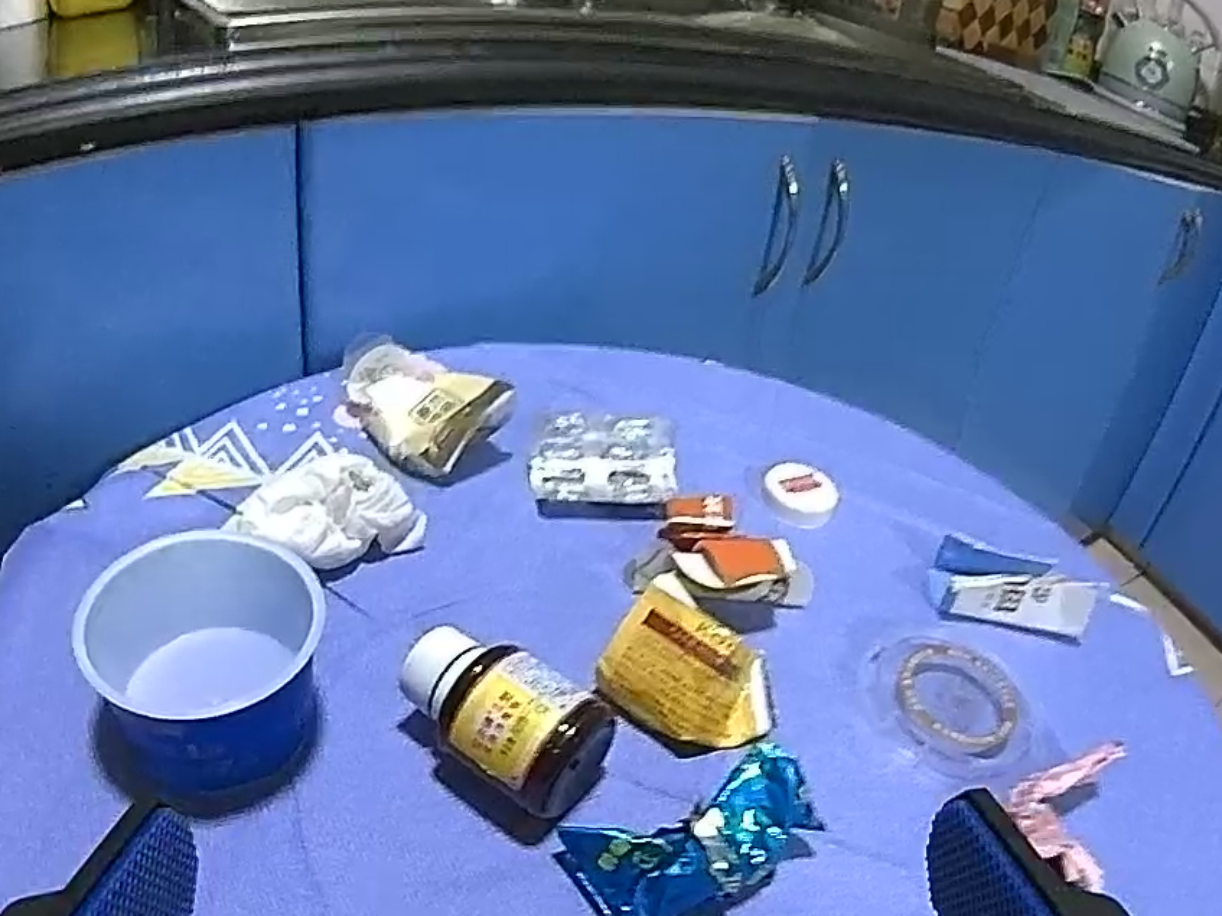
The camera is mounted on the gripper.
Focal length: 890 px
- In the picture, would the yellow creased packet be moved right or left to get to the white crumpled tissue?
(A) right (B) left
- B
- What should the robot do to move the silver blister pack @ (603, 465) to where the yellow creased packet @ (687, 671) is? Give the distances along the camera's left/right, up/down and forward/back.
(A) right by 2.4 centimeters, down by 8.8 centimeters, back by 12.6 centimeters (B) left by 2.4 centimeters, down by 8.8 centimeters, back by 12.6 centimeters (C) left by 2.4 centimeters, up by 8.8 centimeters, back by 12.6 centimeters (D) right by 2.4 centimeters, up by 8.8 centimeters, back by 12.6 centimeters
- A
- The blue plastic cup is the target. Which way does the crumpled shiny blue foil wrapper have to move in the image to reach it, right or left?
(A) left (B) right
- A
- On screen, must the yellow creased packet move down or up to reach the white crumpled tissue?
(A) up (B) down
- A
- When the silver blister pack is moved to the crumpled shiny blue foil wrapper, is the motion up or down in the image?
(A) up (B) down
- B
